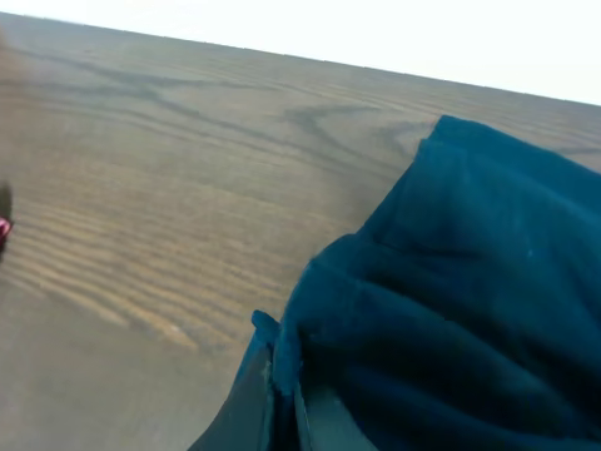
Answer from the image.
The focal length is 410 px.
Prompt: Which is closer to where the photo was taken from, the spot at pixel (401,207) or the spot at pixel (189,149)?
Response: The spot at pixel (401,207)

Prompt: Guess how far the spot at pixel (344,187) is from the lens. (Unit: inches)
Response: 14.9 inches

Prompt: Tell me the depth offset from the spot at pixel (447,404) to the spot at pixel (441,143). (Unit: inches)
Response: 4.6 inches

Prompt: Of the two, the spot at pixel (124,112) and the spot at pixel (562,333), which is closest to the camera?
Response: The spot at pixel (562,333)

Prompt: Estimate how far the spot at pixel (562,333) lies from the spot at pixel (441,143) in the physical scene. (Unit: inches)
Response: 7.2 inches

